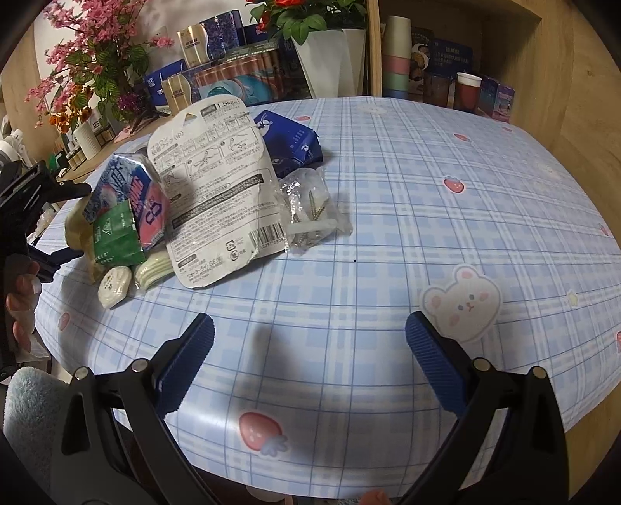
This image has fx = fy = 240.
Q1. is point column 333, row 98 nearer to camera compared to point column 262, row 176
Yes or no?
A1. No

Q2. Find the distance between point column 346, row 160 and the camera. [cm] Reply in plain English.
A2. Roughly 25.8 cm.

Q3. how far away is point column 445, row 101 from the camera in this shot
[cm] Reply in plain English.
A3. Point column 445, row 101 sits about 44.0 cm away.

